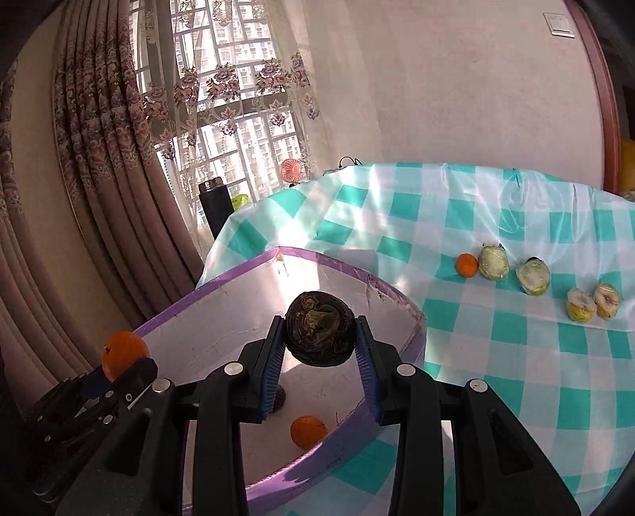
Operator: So how far away from us is the surface at 307,149 in this picture? Tell me briefly.
Robot: Roughly 116.6 cm from the viewpoint.
Operator: Of the surface at 139,299 and the surface at 281,240, is the latter farther from the camera? Return a boolean.
Robot: false
Operator: Please tell me the depth of the surface at 488,247 as seen from the camera. Tell me briefly.
Robot: 33.8 cm or so.
Operator: Using depth, how far is the surface at 139,299 from the surface at 488,247? Tell me briefly.
Robot: That's roughly 99.5 cm.
Operator: Between the surface at 281,240 and the surface at 300,154, how far is it? Tell me briefly.
Robot: About 98.3 cm.
Operator: Can you estimate how far the surface at 167,391 is from the surface at 307,149? Tell me briefly.
Robot: ~127.1 cm
Operator: How far is the surface at 443,330 from where the picture was taken? Tell me briefly.
Robot: Roughly 29.5 cm from the viewpoint.
